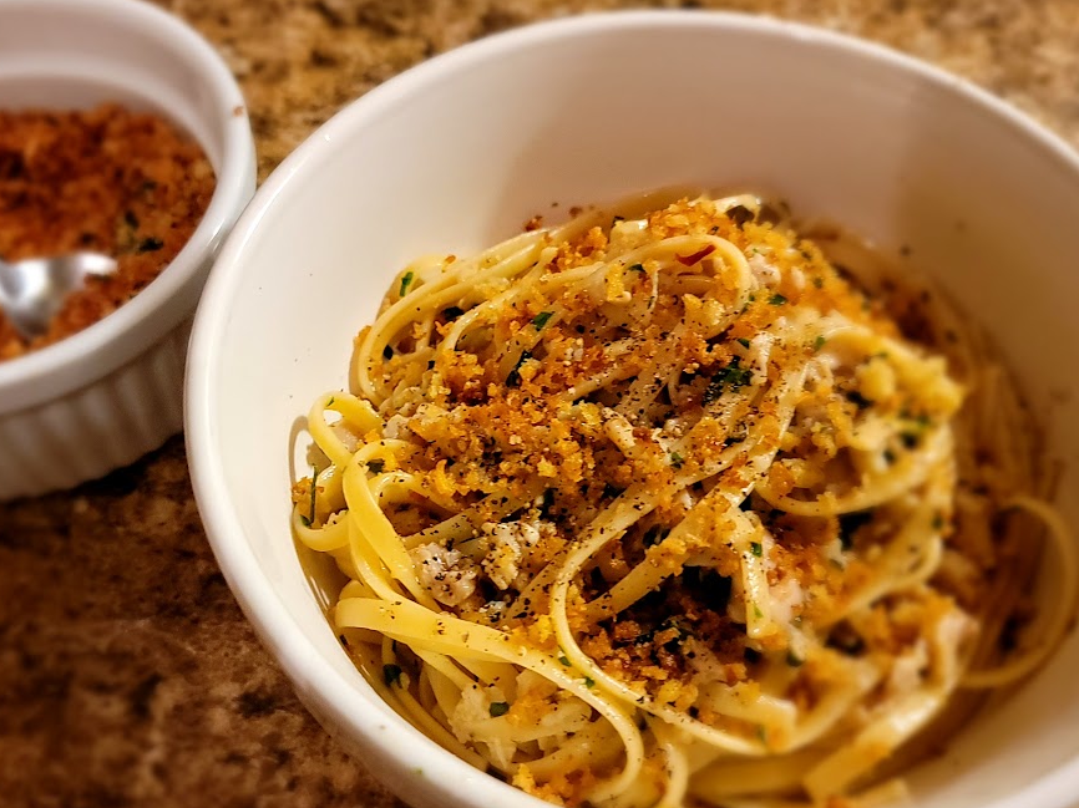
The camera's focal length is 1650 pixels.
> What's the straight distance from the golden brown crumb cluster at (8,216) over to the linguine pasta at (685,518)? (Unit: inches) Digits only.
5.3
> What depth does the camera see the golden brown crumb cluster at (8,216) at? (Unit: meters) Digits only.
0.279
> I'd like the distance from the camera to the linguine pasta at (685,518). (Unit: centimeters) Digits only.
21.2
